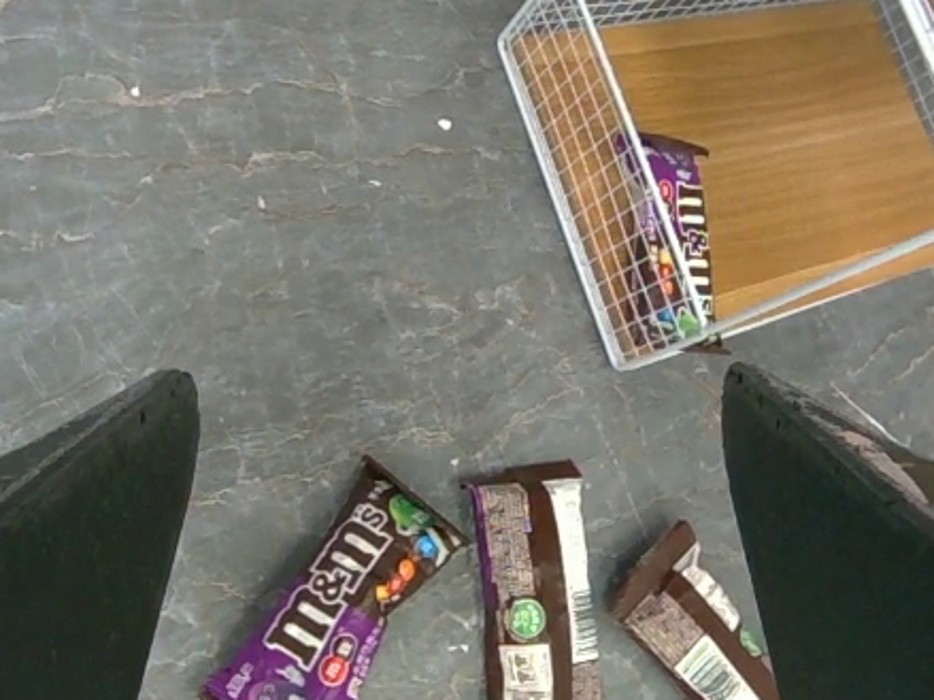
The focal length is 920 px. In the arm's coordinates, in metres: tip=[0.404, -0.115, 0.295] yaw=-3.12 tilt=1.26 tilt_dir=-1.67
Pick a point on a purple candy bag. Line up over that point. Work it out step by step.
Purple candy bag: pixel (281, 692)
Where the gripper would land: (227, 533)
Offset right in the image ~ 0.023 m
Offset up in the image ~ -0.063 m
Image right, in the arm's axes = (cos(yaw), sin(yaw)) = (cos(-3.12), sin(-3.12)) = (-1.000, -0.022)
Image up, in the arm's axes = (-sin(yaw), cos(yaw)) = (0.022, -1.000)
Move = offset right * image right + offset up * image up = 0.023 * (-1.000, -0.022) + (-0.063) * (0.022, -1.000) = (-0.024, 0.062) m
Target = tip + move = (0.404, -0.115) + (-0.024, 0.062) = (0.380, -0.053) m
Distance to move = sqrt((-0.024)**2 + 0.062**2) = 0.066 m
Lined up before the move (within 0.02 m)? 0.066 >= 0.02, so no
